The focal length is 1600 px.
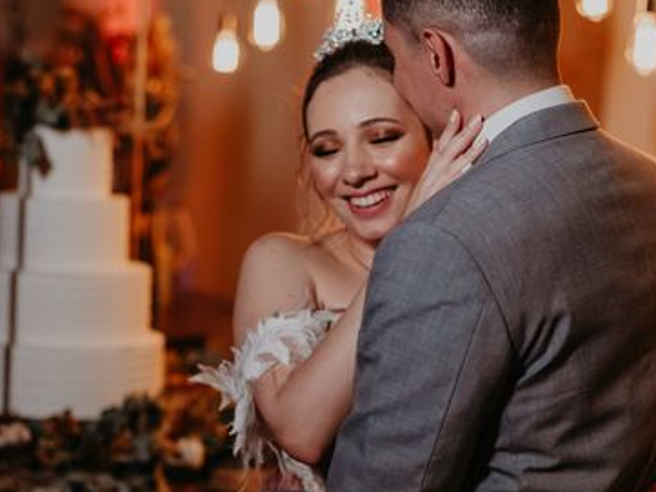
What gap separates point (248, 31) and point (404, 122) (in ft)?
19.6

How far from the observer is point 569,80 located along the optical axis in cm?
681

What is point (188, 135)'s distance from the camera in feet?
29.4

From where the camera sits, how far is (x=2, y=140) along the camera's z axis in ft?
14.9

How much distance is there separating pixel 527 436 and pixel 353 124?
87 centimetres

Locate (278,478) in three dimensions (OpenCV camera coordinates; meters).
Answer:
(-0.08, 0.40, 2.73)

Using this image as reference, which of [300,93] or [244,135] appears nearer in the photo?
[300,93]

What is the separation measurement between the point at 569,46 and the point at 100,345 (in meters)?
3.17

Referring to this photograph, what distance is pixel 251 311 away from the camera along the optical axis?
2604 mm

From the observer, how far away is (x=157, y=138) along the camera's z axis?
533 cm

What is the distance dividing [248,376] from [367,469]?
0.62 meters

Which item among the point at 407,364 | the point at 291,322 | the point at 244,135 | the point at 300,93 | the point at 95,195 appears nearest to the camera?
the point at 407,364

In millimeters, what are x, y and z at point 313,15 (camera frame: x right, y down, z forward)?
(-73, -1162, 8061)

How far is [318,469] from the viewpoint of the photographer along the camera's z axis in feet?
8.00

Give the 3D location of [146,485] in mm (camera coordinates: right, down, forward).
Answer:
(-446, 589, 3912)

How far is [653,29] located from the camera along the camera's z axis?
16.9 feet

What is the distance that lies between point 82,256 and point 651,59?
197 cm

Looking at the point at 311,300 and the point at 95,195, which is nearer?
the point at 311,300

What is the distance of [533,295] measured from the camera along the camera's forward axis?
173cm

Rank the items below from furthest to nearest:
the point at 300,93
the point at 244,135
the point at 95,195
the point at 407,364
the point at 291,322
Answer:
the point at 244,135, the point at 95,195, the point at 300,93, the point at 291,322, the point at 407,364

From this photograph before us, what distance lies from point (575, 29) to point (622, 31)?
0.85 feet

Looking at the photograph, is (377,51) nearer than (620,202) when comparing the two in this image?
No

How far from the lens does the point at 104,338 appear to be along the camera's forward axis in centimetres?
437
